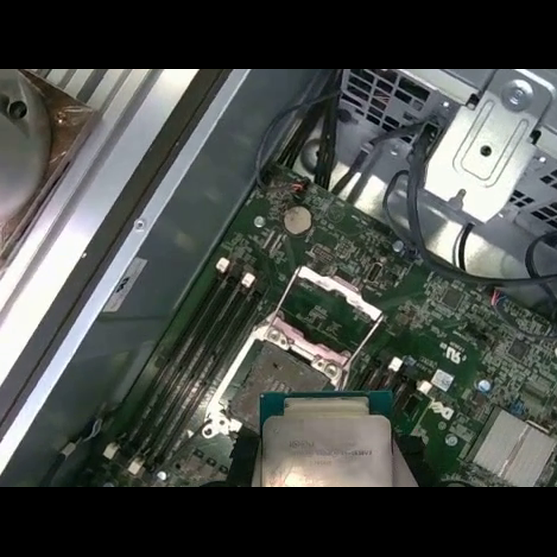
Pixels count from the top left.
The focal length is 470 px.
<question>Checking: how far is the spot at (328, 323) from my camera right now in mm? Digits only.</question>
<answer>333</answer>
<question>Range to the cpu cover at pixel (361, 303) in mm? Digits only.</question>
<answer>284</answer>
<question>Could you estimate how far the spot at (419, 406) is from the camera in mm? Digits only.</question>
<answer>296</answer>
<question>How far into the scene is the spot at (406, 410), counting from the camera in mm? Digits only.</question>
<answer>309</answer>
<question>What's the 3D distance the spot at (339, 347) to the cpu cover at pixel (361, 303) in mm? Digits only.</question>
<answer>59</answer>
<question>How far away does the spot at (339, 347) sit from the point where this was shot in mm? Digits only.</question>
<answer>332</answer>
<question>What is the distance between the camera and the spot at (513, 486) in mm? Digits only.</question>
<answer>315</answer>
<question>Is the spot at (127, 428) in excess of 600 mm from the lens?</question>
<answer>Nope</answer>
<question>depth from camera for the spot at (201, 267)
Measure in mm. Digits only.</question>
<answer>338</answer>
